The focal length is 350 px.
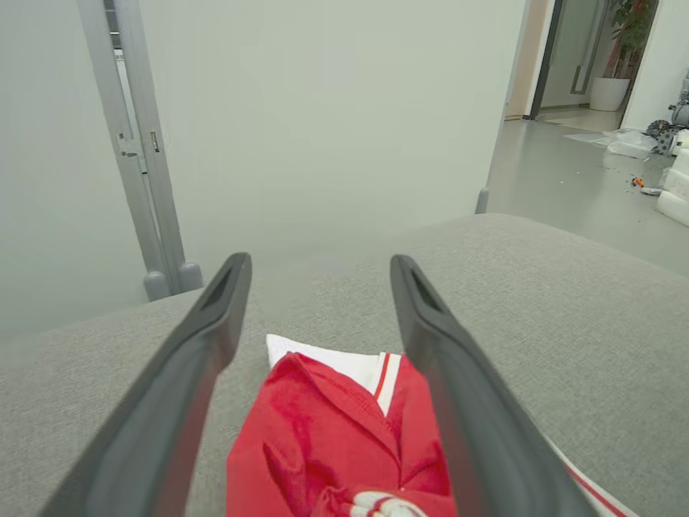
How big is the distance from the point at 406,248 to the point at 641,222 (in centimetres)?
176.4

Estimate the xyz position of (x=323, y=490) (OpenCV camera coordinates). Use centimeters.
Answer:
(-1.0, 11.2, 17.1)

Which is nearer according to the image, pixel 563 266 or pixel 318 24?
pixel 563 266

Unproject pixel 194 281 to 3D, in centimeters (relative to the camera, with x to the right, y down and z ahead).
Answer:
(-30.6, 4.7, 68.9)

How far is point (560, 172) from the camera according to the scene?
2.288 meters

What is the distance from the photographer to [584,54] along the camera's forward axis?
12.538ft

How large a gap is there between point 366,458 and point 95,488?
0.163 metres

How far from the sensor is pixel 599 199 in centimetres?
191.9

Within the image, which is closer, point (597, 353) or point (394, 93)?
point (597, 353)

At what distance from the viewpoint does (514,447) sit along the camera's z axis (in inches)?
2.27

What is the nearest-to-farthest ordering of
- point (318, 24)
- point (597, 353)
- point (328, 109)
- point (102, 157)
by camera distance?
point (597, 353)
point (102, 157)
point (318, 24)
point (328, 109)

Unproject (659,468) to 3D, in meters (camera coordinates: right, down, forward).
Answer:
(0.212, 0.142, 0.248)

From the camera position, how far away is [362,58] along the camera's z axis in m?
0.709

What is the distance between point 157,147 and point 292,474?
56.7 cm

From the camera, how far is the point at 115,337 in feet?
1.028

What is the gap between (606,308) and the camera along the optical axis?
399 millimetres

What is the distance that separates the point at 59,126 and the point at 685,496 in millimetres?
766

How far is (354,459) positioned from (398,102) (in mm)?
787

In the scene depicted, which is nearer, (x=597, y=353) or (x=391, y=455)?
(x=391, y=455)

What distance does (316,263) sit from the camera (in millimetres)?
459

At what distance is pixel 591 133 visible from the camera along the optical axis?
10.724ft

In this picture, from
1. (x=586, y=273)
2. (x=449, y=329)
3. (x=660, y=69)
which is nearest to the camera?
(x=449, y=329)

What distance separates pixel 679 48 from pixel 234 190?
373.4 cm
